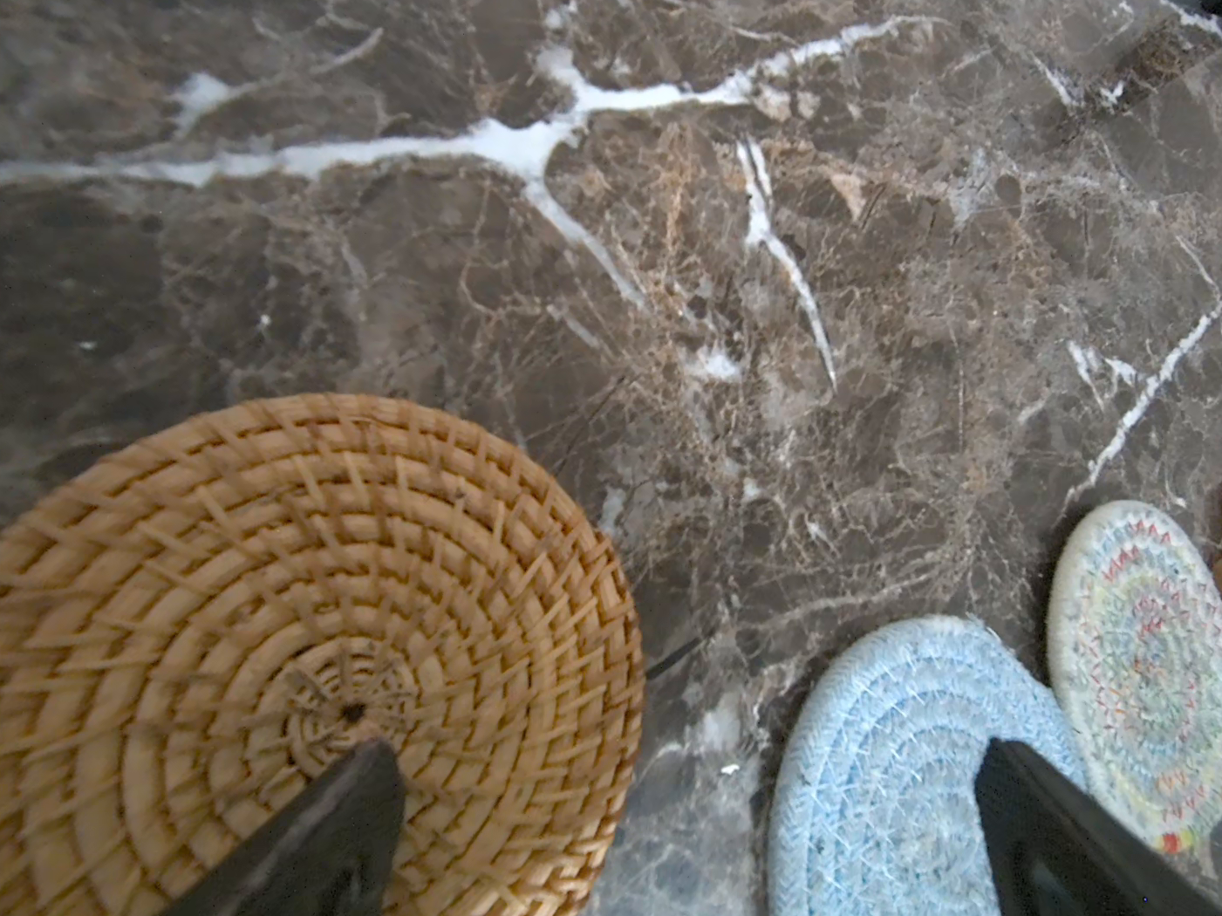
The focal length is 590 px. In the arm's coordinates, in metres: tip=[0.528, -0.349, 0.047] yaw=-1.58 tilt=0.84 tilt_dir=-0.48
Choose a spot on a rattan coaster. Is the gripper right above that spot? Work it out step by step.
Rattan coaster: pixel (250, 644)
Going straight down, the gripper lands at: (626, 749)
Gap right in the image ≈ -0.064 m
Gap up in the image ≈ 0.020 m
Image right, in the arm's axes = (cos(yaw), sin(yaw)) = (cos(-1.58), sin(-1.58)) = (-0.009, -1.000)
Image up, in the arm's axes = (-sin(yaw), cos(yaw)) = (1.000, -0.009)
Move = gap right × image right + gap up × image up = -0.064 × (-0.009, -1.000) + 0.020 × (1.000, -0.009) = (0.021, 0.064) m
Goal = tip + move = (0.528, -0.349) + (0.021, 0.064) = (0.549, -0.285) m
Distance to move = √(0.021² + 0.064²) = 0.067 m
Lined up (within 0.02 m)? 0.067 ≥ 0.02, so no
